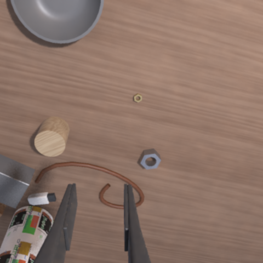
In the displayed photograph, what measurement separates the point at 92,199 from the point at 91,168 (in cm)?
6.6

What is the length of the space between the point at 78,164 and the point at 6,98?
0.135 metres

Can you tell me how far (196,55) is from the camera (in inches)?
13.71

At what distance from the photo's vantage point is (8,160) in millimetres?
403

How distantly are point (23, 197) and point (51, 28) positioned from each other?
0.273 m

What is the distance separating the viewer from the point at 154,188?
0.451m

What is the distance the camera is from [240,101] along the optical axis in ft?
1.254

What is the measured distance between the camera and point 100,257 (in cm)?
53.0

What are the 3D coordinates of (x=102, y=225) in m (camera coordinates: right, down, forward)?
(-0.051, 0.163, 0.488)

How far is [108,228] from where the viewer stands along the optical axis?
1.613 ft

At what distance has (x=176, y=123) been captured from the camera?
39.4 cm

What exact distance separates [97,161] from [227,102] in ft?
0.649

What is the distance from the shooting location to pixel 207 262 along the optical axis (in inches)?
21.67

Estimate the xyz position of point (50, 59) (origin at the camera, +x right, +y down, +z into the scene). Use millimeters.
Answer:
(-98, -87, 340)

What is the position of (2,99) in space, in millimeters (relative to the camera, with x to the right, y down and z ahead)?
(-169, -42, 362)

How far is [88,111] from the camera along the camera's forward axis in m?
0.378

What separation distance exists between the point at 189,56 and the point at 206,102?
0.221 ft
